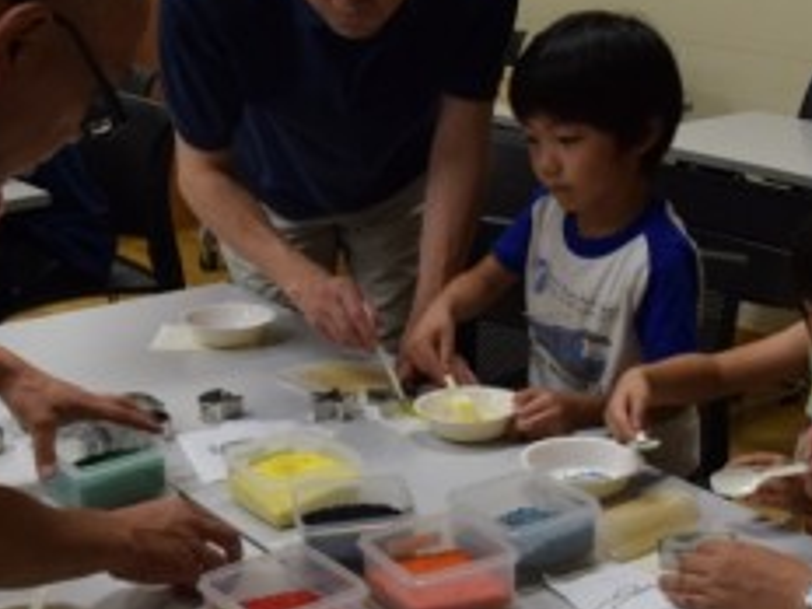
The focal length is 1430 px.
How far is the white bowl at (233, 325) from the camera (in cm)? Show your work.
Endpoints: (185, 322), (279, 322)
Physical span ≈ 15.4 cm
Apparent span = 279 - 185 = 94 px
Depth = focal length * physical span / apparent span = 1430 * 15.4 / 94 = 234.3 cm
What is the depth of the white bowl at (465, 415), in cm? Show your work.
Endpoints: (414, 409), (516, 409)
Physical span ≈ 14.2 cm
Apparent span = 516 - 414 = 102 px
Depth = focal length * physical span / apparent span = 1430 * 14.2 / 102 = 199.1 cm
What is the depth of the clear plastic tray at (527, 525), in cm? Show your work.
Endpoints: (452, 508), (598, 508)
Physical span ≈ 16.5 cm
Apparent span = 598 - 452 = 146 px
Depth = focal length * physical span / apparent span = 1430 * 16.5 / 146 = 161.6 cm
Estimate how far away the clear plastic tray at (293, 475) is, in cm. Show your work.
Endpoints: (226, 478), (360, 478)
Physical span ≈ 16.9 cm
Apparent span = 360 - 226 = 134 px
Depth = focal length * physical span / apparent span = 1430 * 16.9 / 134 = 180.4 cm
